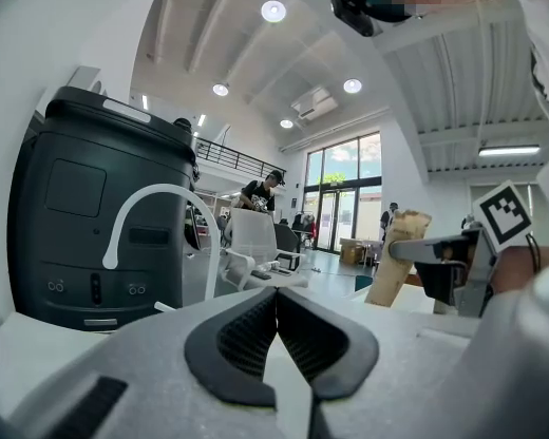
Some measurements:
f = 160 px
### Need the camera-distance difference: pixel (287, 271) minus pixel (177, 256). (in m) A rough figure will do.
The front-to-back separation from pixel (177, 256) back to pixel (287, 271) is 0.72 m.

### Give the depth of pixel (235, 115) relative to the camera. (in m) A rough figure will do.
The distance from the camera to pixel (235, 115) comes out to 5.04 m.

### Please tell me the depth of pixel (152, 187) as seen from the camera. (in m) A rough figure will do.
From the viewpoint of this photo, pixel (152, 187) is 0.23 m away.

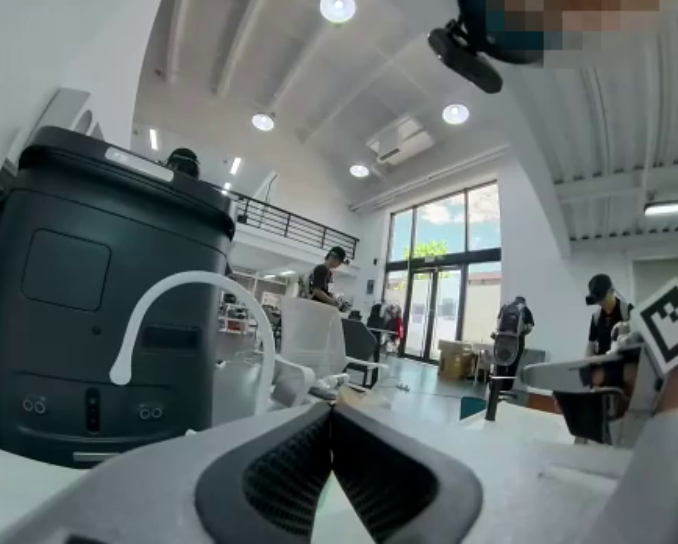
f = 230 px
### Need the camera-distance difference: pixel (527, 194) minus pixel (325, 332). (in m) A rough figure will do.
The front-to-back separation from pixel (325, 332) back to pixel (527, 194) is 2.46 m.

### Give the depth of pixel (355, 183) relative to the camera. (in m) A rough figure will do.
The distance from the camera to pixel (355, 183) comes out to 6.92 m.

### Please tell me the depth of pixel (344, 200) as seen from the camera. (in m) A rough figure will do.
From the viewpoint of this photo, pixel (344, 200) is 6.95 m away.

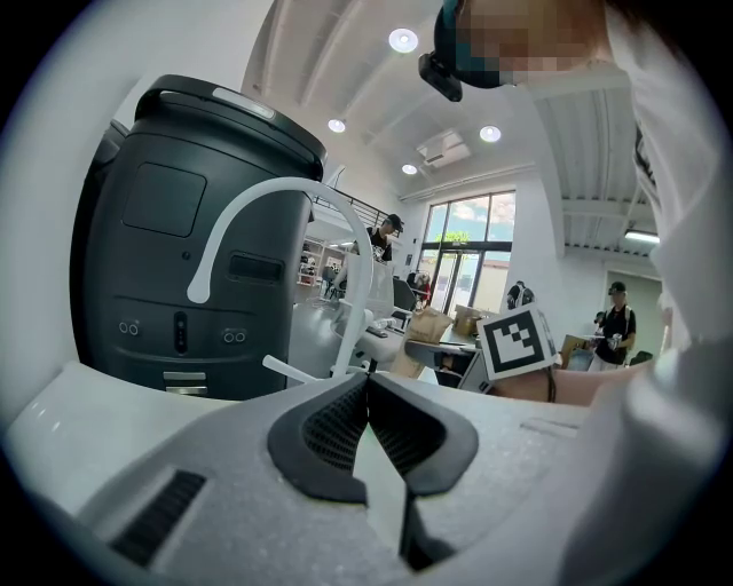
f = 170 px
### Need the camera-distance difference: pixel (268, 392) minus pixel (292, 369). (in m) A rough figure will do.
The front-to-back separation from pixel (292, 369) back to pixel (268, 392) is 0.24 m.

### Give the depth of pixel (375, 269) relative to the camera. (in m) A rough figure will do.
The distance from the camera to pixel (375, 269) comes out to 1.26 m.

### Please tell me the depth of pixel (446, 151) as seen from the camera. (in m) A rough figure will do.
From the viewpoint of this photo, pixel (446, 151) is 3.95 m away.

